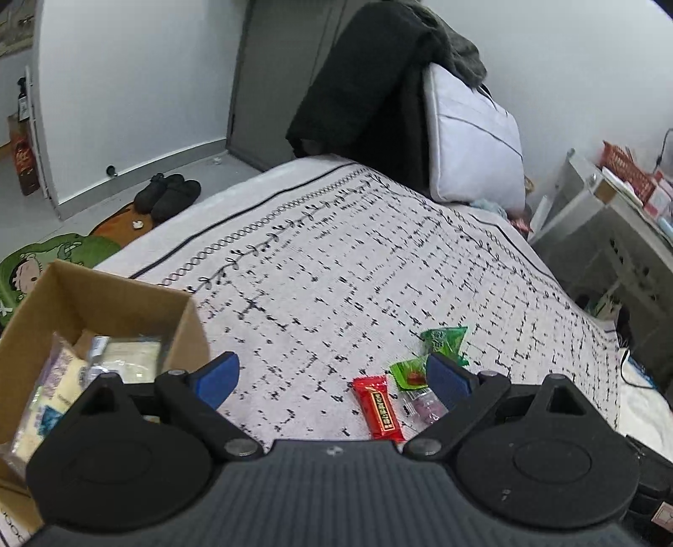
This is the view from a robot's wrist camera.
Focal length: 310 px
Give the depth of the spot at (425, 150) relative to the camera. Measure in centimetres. 53.1 centimetres
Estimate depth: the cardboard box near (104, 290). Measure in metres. 0.206 metres
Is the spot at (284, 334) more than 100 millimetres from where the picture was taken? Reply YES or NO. YES
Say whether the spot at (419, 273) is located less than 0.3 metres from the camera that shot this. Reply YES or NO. NO
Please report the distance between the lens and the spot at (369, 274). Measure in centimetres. 39.2 centimetres
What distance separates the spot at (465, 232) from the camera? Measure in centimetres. 49.4 centimetres
